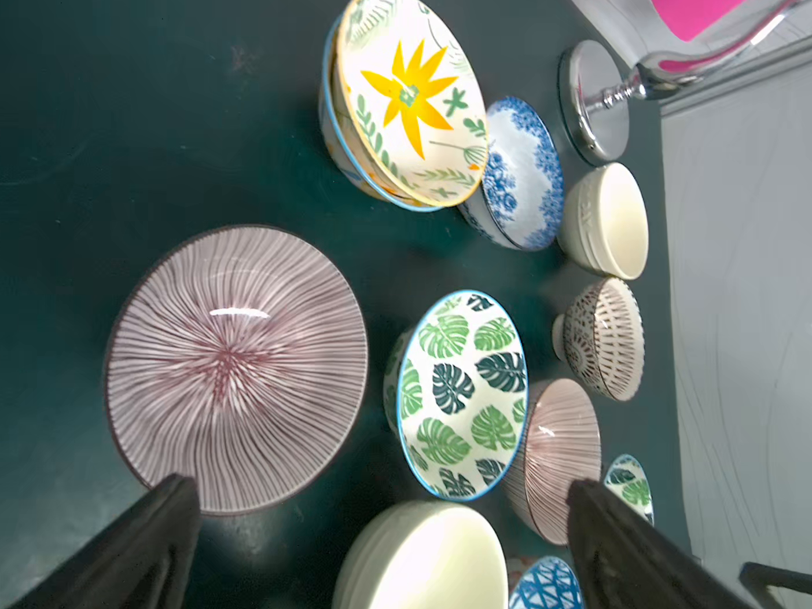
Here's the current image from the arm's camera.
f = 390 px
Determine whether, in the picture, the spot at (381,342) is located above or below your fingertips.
above
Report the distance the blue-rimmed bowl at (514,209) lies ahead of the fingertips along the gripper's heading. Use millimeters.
~268 mm
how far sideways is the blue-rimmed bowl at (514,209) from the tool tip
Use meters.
right 0.115 m
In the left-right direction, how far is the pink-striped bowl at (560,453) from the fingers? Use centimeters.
right 15.6 cm
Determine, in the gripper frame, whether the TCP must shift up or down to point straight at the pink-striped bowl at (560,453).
down
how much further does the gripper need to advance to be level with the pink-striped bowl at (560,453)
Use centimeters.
~17.8 cm
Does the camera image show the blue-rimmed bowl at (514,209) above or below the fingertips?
above
